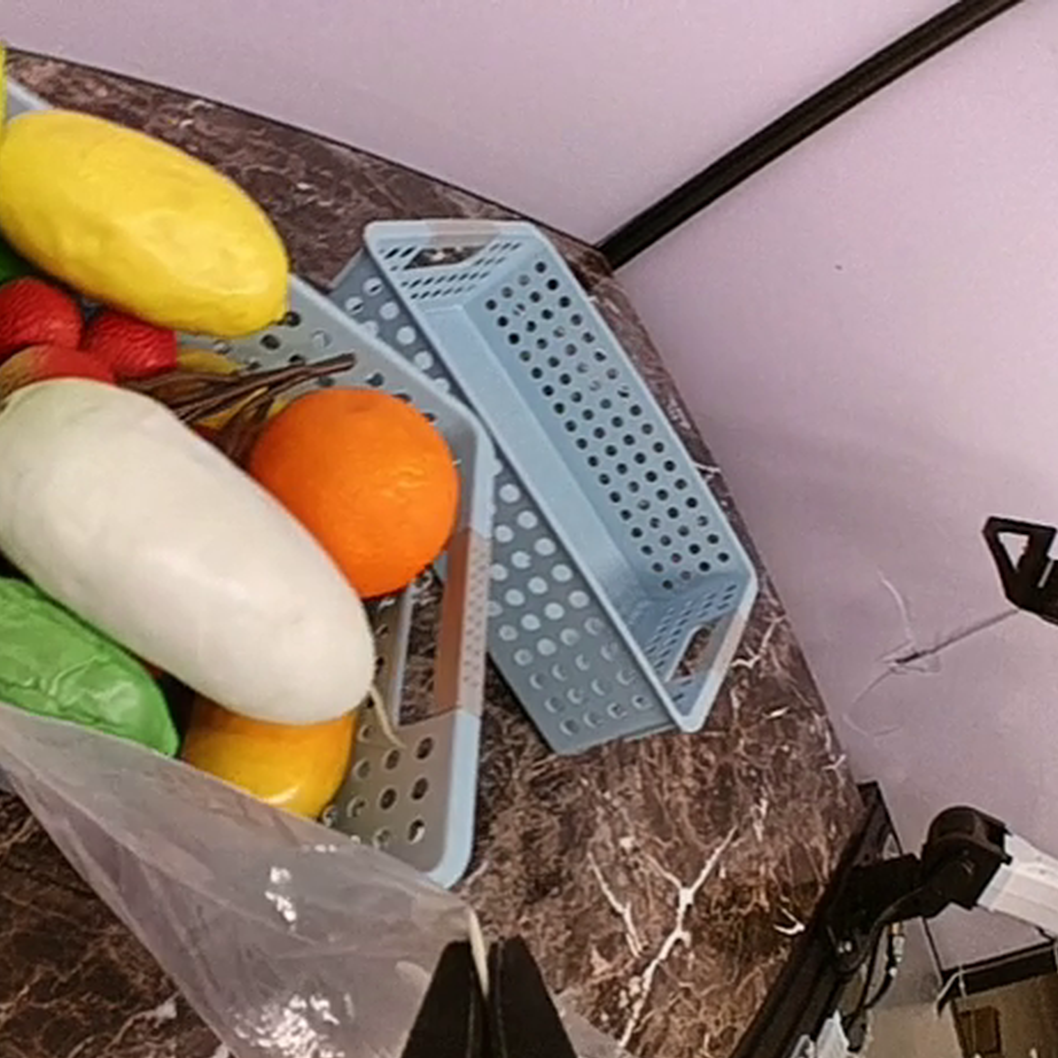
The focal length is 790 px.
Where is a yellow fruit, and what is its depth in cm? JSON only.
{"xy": [129, 219], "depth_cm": 20.9}
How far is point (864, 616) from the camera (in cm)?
81.1
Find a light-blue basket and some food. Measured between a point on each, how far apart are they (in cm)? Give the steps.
Light-blue basket: pixel (629, 494), depth: about 54.6 cm
Food: pixel (354, 460), depth: about 24.8 cm
Offset across the image: about 15.0 cm
Depth offset = 54.6 - 24.8 = 29.8 cm
Straight-line distance = sqrt(offset across the image^2 + depth offset^2) = sqrt(15.0^2 + 29.8^2) = 33.4 cm
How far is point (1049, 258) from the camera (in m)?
0.638
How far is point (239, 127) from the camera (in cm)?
46.2
